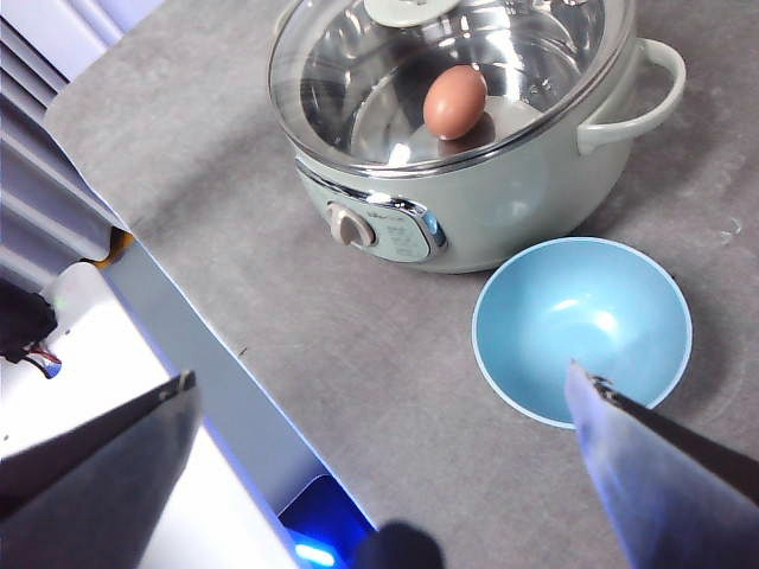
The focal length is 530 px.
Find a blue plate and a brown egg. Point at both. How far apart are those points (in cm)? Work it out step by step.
Blue plate: pixel (588, 301), depth: about 35.6 cm
Brown egg: pixel (454, 101), depth: about 38.0 cm
Gap in the image plane: about 16.6 cm
Depth gap = 38.0 - 35.6 = 2.4 cm
Straight-line distance = sqrt(gap in the image plane^2 + depth gap^2) = sqrt(16.6^2 + 2.4^2) = 16.8 cm
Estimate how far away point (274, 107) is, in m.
0.353
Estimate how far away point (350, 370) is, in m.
0.409
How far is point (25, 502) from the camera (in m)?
0.074
